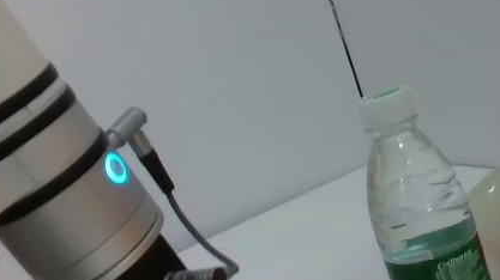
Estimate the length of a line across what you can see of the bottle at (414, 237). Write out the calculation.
Physical size ≈ 5.7 cm
Edge pixels: (379, 248), (472, 220)
Size in the image = sqrt((472 - 379)^2 + (248 - 220)^2) = 97 px
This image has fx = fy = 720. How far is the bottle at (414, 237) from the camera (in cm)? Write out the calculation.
Distance from the camera = focal length * physical size / size in the image = 720 * 5.7 / 97 = 42.3 cm
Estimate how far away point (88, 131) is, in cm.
32.6
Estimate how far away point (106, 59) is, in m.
0.882
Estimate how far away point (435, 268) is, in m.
0.416
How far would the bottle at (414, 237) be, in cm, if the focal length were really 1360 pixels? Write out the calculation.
Distance from the camera = focal length * physical size / size in the image = 1360 * 5.7 / 97 = 79.9 cm
